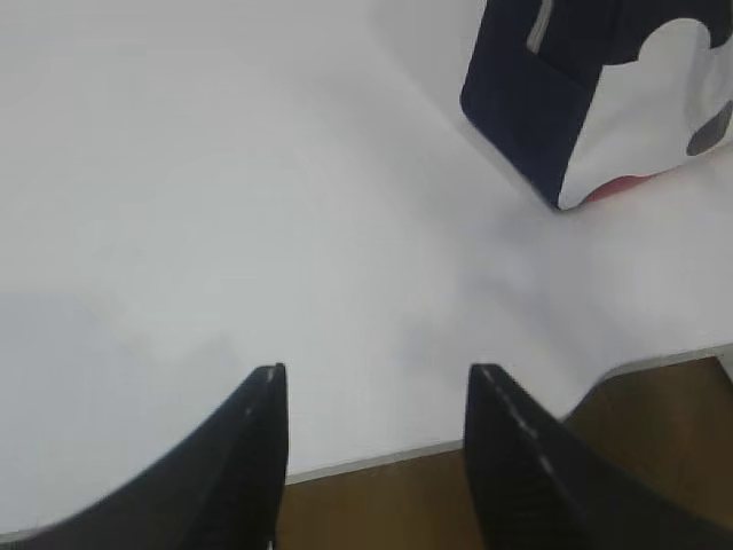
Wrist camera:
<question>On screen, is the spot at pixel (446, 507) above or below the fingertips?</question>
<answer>below</answer>
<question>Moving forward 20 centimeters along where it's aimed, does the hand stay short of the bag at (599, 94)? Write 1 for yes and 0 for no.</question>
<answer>1</answer>
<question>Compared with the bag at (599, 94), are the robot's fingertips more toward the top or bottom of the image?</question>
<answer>bottom</answer>
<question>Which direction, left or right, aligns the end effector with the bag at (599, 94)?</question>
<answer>right</answer>
